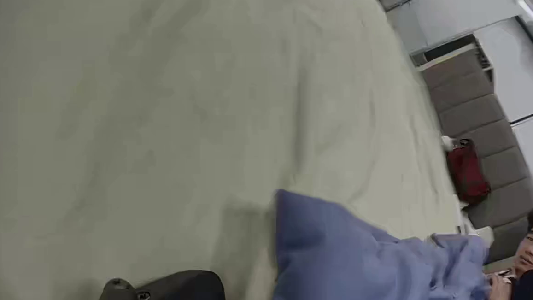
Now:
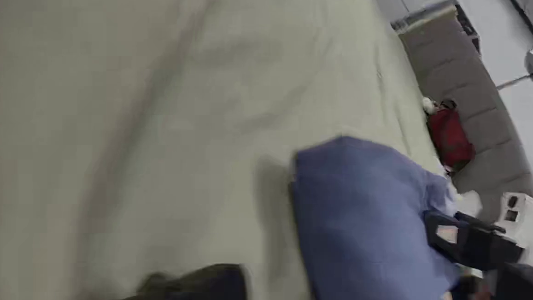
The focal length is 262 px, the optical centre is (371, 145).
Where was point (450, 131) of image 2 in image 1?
[468, 169]
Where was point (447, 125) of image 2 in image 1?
[465, 163]
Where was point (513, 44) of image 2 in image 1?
[526, 74]
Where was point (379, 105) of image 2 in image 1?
[417, 155]
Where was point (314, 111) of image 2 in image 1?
[385, 177]
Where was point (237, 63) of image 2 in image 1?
[345, 150]
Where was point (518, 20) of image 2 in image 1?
[531, 51]
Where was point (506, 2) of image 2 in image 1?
[520, 34]
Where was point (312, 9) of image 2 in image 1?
[370, 76]
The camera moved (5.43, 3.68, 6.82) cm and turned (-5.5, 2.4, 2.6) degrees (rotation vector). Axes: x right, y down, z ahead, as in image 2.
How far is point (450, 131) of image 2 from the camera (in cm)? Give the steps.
Same point in image 1: (468, 169)
Lens distortion: small
Without the rotation = (468, 169) rotated by (5.5, -2.4, -2.6) degrees = (456, 140)
Parallax in y = 140 - 131 = 9 px, too small to triangulate
Depth: about 101.2 cm
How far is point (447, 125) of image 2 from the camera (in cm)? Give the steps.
Same point in image 1: (465, 163)
Lens distortion: small
Without the rotation = (465, 163) rotated by (5.5, -2.4, -2.6) degrees = (453, 134)
Parallax in y = 134 - 125 = 9 px, too small to triangulate
Depth: about 101.8 cm
